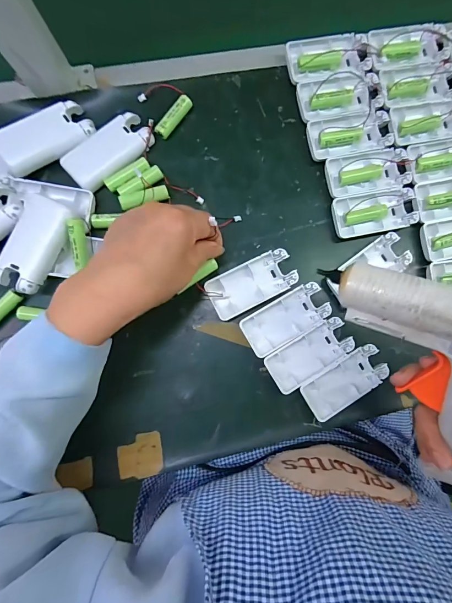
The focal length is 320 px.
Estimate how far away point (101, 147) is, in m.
0.329
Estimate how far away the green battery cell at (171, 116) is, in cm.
34.5
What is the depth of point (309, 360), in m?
0.338
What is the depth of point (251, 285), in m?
0.335
